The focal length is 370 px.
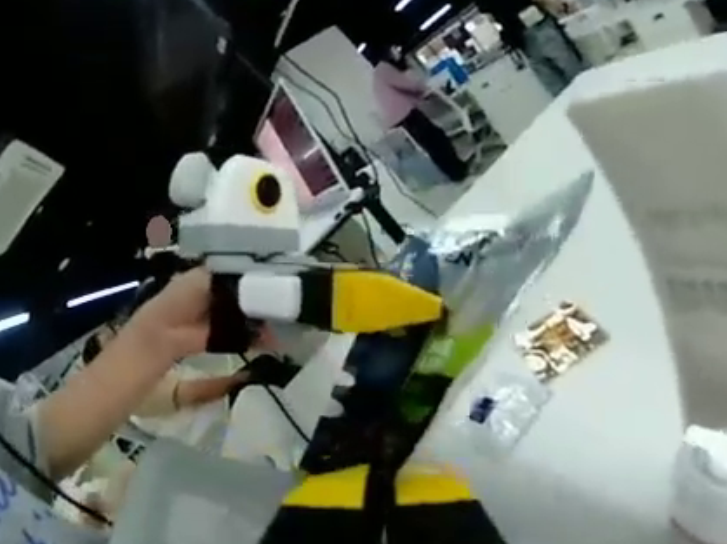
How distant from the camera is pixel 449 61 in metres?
3.16

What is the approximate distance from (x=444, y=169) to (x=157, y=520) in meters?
3.58

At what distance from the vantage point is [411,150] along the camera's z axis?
11.999ft

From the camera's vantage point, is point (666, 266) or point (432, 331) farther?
point (432, 331)

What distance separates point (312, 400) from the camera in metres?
0.45

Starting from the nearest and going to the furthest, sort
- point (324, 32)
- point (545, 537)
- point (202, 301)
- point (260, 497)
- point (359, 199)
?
point (545, 537) < point (202, 301) < point (260, 497) < point (359, 199) < point (324, 32)

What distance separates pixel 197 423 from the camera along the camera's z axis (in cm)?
119.0

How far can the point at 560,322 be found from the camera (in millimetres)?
264

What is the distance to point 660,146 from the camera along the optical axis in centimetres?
5.0

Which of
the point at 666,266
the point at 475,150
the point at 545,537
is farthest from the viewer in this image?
the point at 475,150

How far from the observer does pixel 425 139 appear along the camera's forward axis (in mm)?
3437

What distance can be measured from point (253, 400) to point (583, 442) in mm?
918

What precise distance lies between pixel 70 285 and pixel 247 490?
5594mm

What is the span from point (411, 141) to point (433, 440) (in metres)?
3.68

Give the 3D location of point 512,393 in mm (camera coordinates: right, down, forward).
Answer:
(111, 90, 246)

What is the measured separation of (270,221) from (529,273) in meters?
0.16

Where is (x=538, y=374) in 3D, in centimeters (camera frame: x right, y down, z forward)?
(13.0, 7.5, 24.2)

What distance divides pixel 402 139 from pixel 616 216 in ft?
12.00

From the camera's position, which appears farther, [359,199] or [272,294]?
[359,199]

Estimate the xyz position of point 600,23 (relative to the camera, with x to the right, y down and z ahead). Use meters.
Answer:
(1.501, -1.687, 1.595)

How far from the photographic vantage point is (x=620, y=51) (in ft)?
8.51

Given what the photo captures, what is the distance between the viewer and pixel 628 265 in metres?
0.25

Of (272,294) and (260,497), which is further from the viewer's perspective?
(260,497)
